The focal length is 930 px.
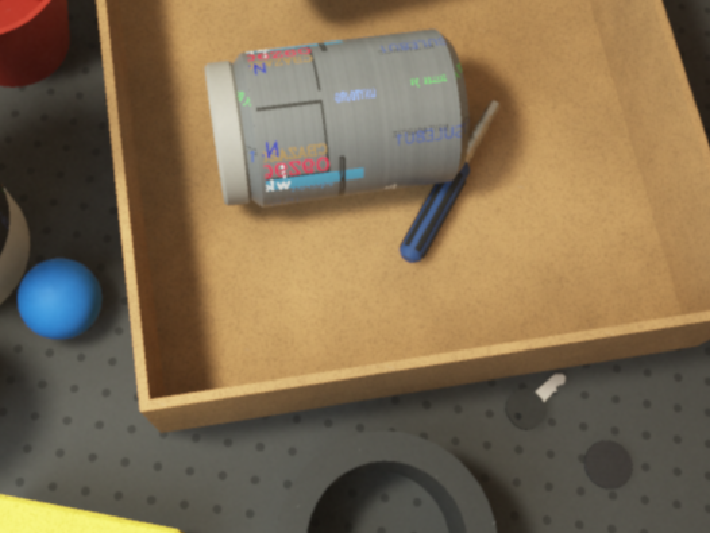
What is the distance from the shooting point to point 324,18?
1.872ft

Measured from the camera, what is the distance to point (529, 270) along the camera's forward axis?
530 millimetres

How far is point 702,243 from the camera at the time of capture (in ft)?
1.620

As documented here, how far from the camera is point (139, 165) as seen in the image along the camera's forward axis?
0.532m

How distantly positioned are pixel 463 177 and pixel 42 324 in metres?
0.243

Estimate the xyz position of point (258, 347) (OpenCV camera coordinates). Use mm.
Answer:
(-53, 44, 505)

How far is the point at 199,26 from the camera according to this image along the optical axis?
562 millimetres

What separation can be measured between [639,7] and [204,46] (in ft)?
0.831

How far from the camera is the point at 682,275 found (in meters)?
0.522

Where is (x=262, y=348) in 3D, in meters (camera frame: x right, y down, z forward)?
(-0.050, 0.045, 0.505)

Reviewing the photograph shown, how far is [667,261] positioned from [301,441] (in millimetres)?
232

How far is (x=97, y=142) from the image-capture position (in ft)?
1.764

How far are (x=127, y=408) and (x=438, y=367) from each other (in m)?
0.170

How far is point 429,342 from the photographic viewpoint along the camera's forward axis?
513mm

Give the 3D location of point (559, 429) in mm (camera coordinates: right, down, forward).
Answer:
(111, 88, 507)

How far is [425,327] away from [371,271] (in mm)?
43

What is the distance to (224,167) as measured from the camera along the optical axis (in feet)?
1.526
